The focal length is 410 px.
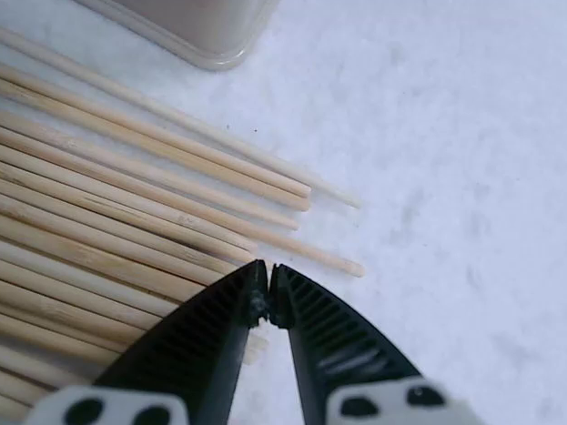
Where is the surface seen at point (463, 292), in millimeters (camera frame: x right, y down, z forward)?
(84, 37, 194)

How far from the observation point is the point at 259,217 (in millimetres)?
174

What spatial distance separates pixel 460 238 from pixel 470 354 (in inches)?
2.08

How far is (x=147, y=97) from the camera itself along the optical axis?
17.0 cm

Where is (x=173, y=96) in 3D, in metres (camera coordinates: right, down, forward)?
(-0.047, -0.050, 0.178)

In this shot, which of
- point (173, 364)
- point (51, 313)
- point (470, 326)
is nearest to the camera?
point (173, 364)

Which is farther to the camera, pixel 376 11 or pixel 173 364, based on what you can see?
pixel 376 11

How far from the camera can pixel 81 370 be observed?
0.469ft

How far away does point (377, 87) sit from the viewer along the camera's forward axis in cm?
21.0

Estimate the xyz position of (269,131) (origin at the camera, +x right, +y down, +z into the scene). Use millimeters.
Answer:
(-6, -37, 186)

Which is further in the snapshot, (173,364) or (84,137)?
(84,137)

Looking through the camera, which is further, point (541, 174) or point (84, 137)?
point (541, 174)

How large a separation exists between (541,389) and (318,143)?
0.154 metres

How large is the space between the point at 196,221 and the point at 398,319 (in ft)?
0.318

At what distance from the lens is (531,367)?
0.195m

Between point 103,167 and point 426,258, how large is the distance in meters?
0.145

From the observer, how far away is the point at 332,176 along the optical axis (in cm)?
19.0

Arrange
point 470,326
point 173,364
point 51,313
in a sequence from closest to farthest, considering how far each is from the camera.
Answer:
point 173,364 < point 51,313 < point 470,326

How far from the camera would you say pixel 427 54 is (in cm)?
22.6

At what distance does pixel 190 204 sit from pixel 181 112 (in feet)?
0.130

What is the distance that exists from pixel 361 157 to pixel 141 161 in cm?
10.0

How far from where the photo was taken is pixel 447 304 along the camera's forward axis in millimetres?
190

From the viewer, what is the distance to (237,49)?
18.4 centimetres
